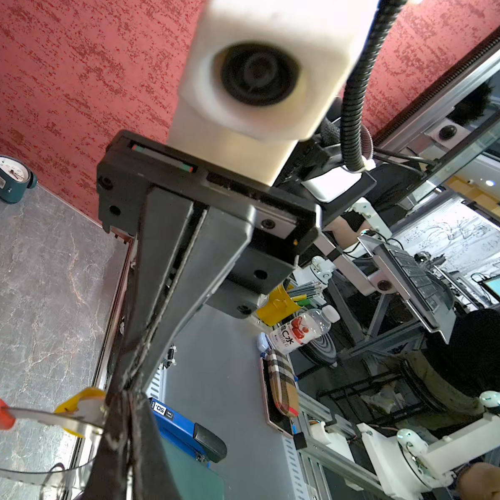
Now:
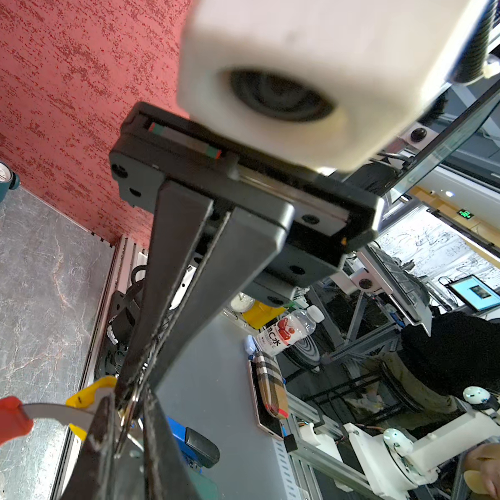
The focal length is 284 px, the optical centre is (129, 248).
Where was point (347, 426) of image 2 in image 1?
[360, 426]
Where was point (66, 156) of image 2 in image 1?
[82, 154]
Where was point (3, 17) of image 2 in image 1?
[21, 19]
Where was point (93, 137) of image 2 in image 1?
[108, 135]
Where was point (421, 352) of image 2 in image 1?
[446, 351]
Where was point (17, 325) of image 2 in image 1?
[35, 321]
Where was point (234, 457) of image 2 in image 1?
[242, 453]
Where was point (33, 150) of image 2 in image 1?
[50, 148]
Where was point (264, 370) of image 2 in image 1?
[275, 368]
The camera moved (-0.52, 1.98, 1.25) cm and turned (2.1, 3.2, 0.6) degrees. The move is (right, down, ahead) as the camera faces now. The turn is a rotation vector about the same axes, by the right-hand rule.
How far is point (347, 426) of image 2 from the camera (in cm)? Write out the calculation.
Match in image 1: (360, 426)
Lens distortion: small, but non-square pixels can throw off triangulation
Depth ≈ 81.0 cm
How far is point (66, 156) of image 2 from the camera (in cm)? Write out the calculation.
Match in image 1: (82, 154)
Lens distortion: small, but non-square pixels can throw off triangulation
Depth ≈ 71.2 cm
